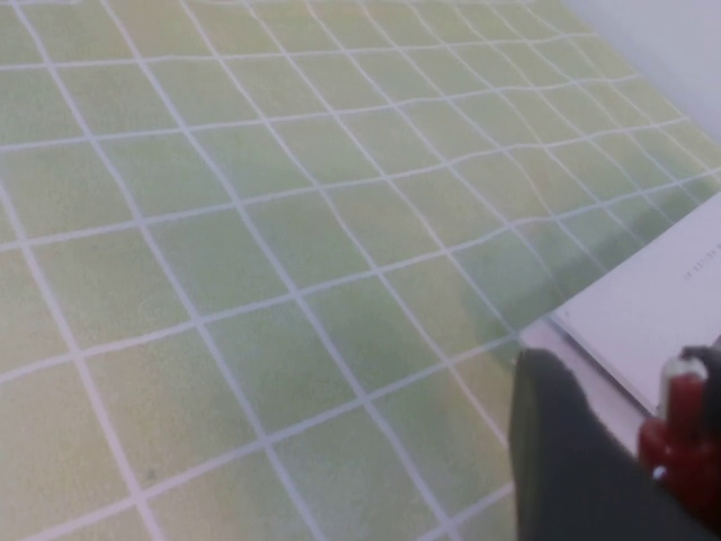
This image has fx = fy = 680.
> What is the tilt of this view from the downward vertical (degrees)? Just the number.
47
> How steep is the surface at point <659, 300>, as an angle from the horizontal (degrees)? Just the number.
1
